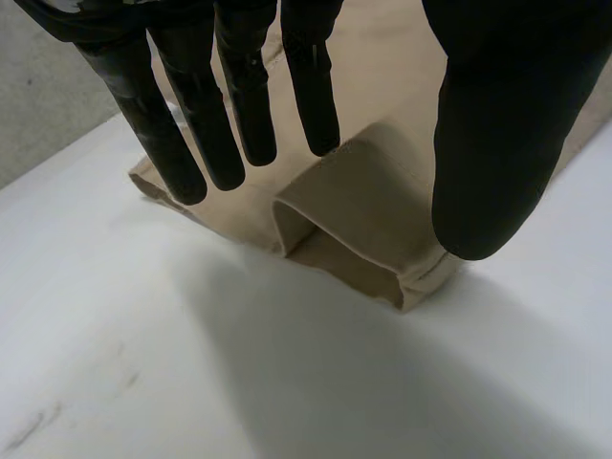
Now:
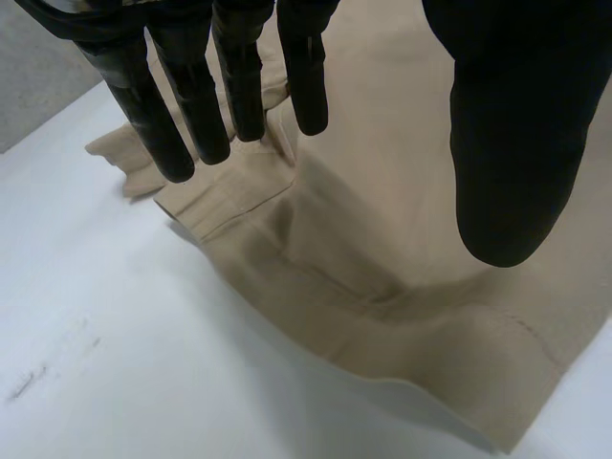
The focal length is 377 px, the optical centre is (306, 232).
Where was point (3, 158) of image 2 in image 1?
[61, 154]
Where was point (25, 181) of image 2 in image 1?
[77, 174]
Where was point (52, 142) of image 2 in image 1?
[110, 138]
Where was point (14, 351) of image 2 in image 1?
[27, 375]
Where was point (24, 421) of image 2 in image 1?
out of view
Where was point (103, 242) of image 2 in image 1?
[154, 241]
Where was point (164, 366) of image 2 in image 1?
[235, 438]
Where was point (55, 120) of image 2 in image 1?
[117, 118]
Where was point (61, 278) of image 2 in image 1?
[99, 283]
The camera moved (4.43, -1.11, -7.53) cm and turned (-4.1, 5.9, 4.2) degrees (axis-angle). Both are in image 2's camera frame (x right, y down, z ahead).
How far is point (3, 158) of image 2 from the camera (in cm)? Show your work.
Match in image 1: (61, 154)
Lens distortion: small
With the camera's turn undone = (61, 154) rotated by (4.1, -5.9, -4.2) degrees = (-10, 140)
Shift in y = 140 - 158 = -18 px
Pixels from centre = 140 - 232 = -92 px
Depth = (focal length * move down - pixels from centre * move ahead) / shift = (377 * (-1.11) - (-92) * (-7.53)) / (-18) = (-418.47 - 692.76) / (-18) = -1111.23 / (-18) = 61.7 cm
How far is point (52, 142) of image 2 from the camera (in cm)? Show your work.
Match in image 1: (110, 138)
Lens distortion: small
With the camera's turn undone = (110, 138) rotated by (4.1, -5.9, -4.2) degrees = (45, 119)
Shift in y = 119 - 142 = -23 px
Pixels from centre = 119 - 232 = -113 px
Depth = (focal length * move down - pixels from centre * move ahead) / shift = (377 * (-1.11) - (-113) * (-7.53)) / (-23) = (-418.47 - 850.89) / (-23) = -1269.36 / (-23) = 55.2 cm
